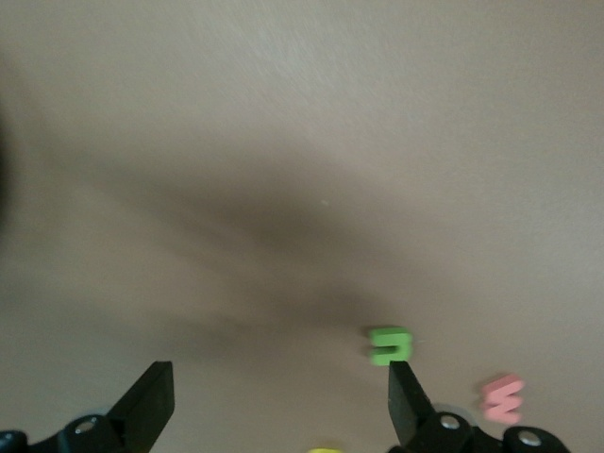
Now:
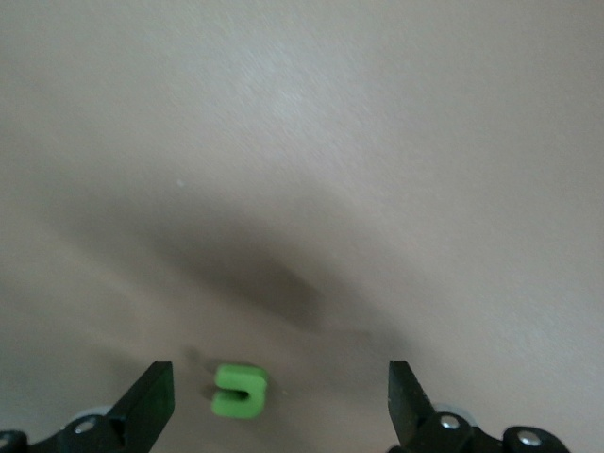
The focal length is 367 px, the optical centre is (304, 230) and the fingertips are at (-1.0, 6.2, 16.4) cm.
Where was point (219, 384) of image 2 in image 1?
[375, 344]
